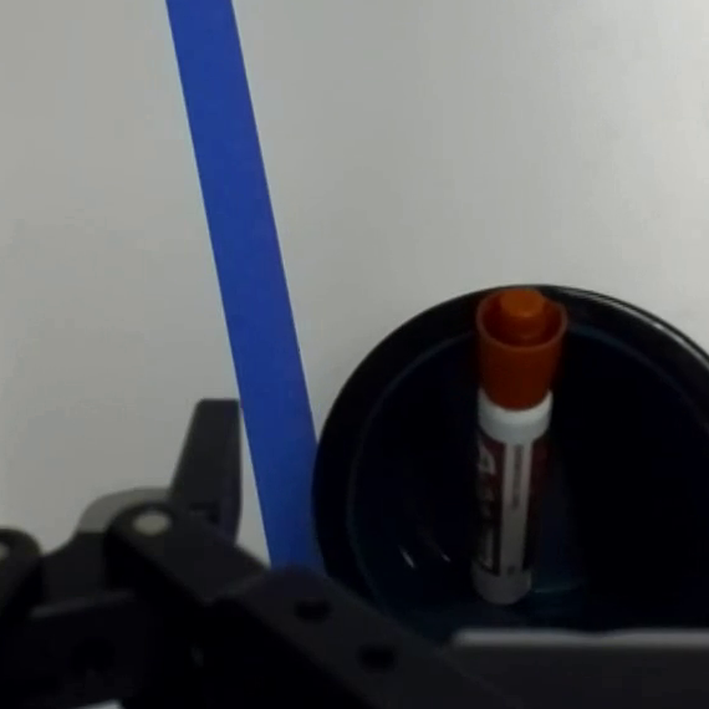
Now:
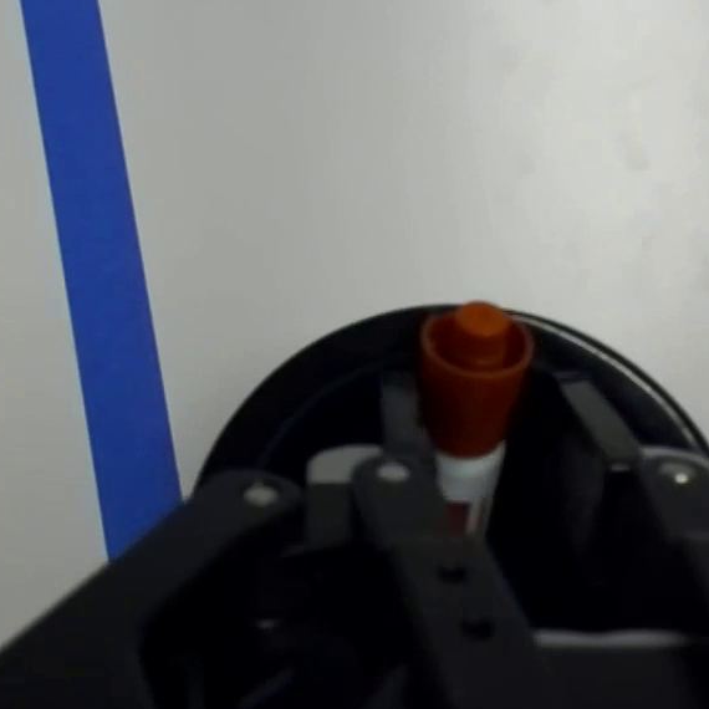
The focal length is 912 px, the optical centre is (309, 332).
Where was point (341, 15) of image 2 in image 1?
[446, 2]
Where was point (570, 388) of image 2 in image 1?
[618, 347]
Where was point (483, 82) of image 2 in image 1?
[576, 58]
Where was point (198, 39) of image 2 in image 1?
[319, 30]
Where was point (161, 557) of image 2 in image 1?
on the gripper
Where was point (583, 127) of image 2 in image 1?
[670, 96]
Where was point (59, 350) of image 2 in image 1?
[208, 304]
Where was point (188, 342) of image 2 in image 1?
[315, 297]
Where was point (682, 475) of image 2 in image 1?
on the gripper
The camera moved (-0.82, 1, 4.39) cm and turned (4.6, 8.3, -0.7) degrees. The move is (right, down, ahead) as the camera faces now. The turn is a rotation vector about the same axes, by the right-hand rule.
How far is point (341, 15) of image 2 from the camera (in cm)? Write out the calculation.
Match in image 1: (446, 2)
Lens distortion: small
Corrected for the turn = (446, 2) rotated by (-4.6, -8.3, 0.7) degrees = (314, 87)
Shift in y = 87 − 15 = 72 px
Pixels from centre = 87 − 332 = -245 px
Depth = (focal length × move down − pixels from centre × move ahead) ÷ shift = (912 × 1 − (-245) × 4.39) ÷ 72 = (912 − (-1075.55)) ÷ 72 = 1987.55 ÷ 72 = 27.6 cm
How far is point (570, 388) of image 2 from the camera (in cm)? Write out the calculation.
Match in image 1: (618, 347)
Lens distortion: small
Corrected for the turn = (618, 347) rotated by (-4.6, -8.3, 0.7) degrees = (477, 422)
Shift in x = 477 − 570 = -93 px
Pixels from centre = 477 − 309 = 168 px
Depth = (focal length × move right − pixels from centre × move ahead) ÷ shift = (912 × (-0.82) − 168 × 4.39) ÷ (-93) = (-747.84 − 737.52) ÷ (-93) = -1485.36 ÷ (-93) = 16.0 cm
